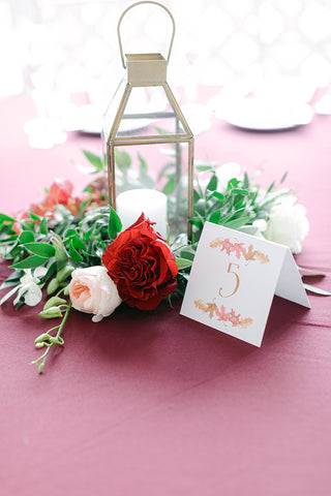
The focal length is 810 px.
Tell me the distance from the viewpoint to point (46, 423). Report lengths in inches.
38.8 in
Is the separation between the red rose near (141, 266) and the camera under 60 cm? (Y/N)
N
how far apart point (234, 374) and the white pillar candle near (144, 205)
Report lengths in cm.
30.7 cm
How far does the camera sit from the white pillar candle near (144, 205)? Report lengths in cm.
121.2 cm
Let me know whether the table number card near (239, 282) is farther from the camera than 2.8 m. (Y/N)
N
